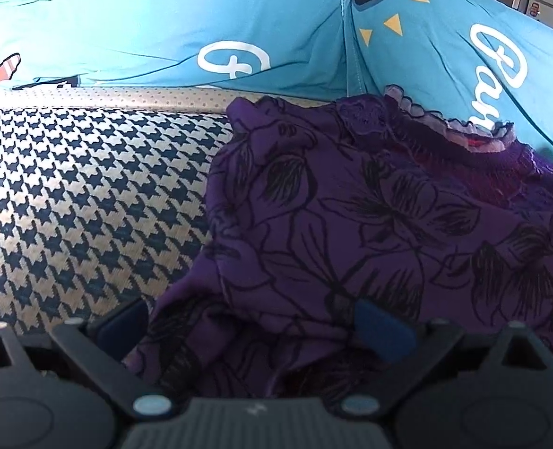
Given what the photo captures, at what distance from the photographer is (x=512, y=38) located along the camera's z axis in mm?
284

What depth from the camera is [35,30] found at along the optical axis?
31.8 centimetres

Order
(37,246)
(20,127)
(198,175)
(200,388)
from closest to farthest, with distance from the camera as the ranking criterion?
(200,388), (37,246), (198,175), (20,127)

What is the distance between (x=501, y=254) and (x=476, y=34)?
247 millimetres

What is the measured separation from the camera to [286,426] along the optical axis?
55mm

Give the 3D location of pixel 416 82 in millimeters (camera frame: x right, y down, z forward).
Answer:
(145, -144, 321)

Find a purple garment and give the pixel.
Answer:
(367, 214)

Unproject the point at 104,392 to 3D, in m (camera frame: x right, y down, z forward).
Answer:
(-0.035, 0.035, 0.061)

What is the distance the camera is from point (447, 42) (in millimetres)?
298

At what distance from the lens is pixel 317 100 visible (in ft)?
1.095

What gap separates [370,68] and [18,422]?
1.188 ft

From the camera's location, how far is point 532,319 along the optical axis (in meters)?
0.179

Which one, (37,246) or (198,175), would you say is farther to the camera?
(198,175)

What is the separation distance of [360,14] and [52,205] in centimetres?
32.6

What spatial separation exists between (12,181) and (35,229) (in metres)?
0.074

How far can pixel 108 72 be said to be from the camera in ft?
1.129

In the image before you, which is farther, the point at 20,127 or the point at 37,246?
the point at 20,127

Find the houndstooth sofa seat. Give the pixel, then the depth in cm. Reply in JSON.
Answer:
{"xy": [36, 200], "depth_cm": 23.0}

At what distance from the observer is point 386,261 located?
0.190 meters
